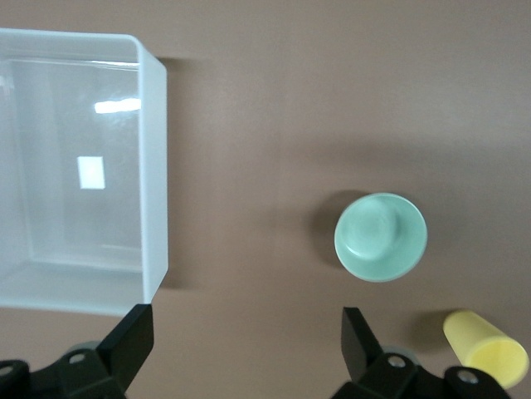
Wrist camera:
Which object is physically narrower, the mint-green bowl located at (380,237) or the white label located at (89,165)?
white label
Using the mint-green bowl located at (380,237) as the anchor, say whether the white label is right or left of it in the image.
left
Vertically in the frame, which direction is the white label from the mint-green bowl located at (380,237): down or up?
up
